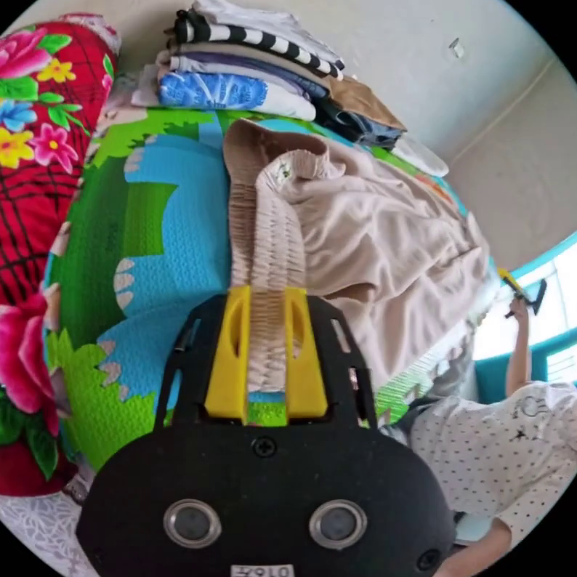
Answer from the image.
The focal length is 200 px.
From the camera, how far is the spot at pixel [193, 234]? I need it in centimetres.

~23.2 centimetres

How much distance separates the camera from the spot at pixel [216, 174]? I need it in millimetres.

~287 millimetres

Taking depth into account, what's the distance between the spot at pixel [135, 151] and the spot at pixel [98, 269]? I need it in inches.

~9.0 inches

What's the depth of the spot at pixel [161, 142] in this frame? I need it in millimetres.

~265 millimetres

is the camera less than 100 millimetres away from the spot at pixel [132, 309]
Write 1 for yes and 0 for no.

0

